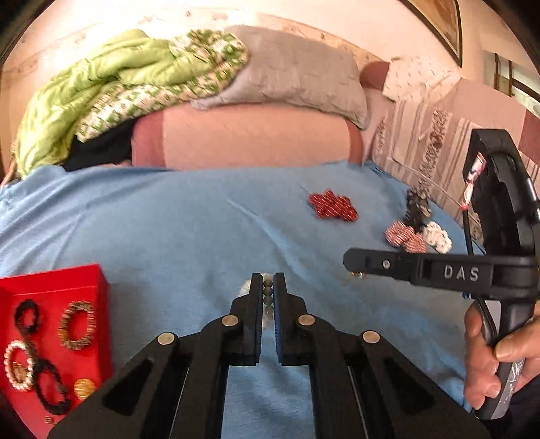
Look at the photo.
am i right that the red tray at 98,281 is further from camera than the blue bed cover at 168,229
Nope.
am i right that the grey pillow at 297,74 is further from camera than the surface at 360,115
Nope.
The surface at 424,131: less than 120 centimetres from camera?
Yep.
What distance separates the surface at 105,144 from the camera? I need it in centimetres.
~43.2 centimetres.
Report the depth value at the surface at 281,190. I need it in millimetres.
~460 millimetres.
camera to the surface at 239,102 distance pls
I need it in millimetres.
~521 millimetres.
